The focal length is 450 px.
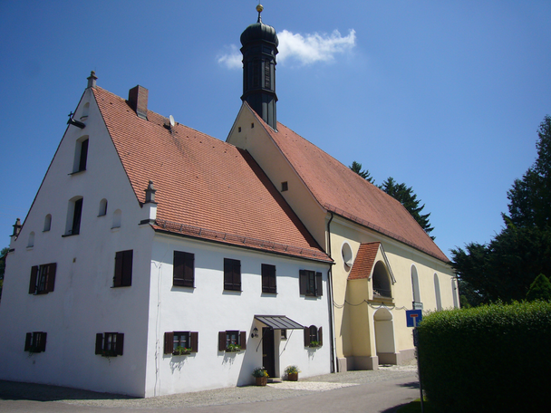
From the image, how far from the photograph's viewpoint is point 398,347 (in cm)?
2591

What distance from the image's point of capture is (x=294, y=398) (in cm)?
1345

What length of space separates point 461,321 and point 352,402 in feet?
13.4

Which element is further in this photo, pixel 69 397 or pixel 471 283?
pixel 471 283

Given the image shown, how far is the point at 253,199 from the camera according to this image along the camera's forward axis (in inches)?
832

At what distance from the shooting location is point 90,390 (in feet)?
47.0

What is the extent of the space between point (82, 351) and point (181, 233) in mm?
5142

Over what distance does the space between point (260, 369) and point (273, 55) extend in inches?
790

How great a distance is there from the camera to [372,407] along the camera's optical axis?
38.2ft

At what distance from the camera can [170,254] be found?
14.6 m

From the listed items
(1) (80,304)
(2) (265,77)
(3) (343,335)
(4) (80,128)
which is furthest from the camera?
(2) (265,77)

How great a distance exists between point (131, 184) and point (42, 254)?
586 centimetres

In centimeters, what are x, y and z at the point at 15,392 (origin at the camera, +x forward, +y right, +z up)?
(1405, -811, -582)

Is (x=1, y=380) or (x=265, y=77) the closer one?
(x=1, y=380)

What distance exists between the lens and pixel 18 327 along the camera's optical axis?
1772 centimetres

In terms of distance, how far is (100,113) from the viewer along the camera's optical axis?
705 inches

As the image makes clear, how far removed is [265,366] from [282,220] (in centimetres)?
690

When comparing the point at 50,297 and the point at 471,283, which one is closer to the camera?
the point at 50,297

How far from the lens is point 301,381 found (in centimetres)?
1767

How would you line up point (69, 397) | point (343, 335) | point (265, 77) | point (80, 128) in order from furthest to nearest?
point (265, 77), point (343, 335), point (80, 128), point (69, 397)

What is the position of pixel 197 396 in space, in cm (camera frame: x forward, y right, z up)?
(1351, -235, -570)

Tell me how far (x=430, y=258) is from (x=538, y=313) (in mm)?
27805

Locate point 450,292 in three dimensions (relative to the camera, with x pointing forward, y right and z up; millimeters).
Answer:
(40250, 15684, -7660)
